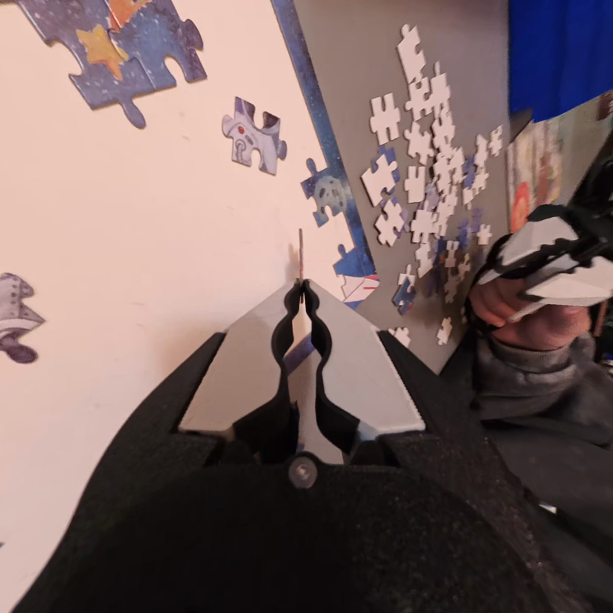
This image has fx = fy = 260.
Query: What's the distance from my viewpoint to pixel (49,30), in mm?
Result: About 92 millimetres.
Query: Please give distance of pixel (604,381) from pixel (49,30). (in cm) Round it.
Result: Close to 62 centimetres.
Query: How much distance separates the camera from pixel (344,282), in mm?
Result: Pixel (344,282) sits about 208 millimetres away.
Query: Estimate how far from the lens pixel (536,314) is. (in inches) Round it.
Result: 10 inches, roughly.
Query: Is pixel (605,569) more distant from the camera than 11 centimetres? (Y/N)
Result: Y
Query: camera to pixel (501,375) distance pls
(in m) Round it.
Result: 0.34 metres, roughly.
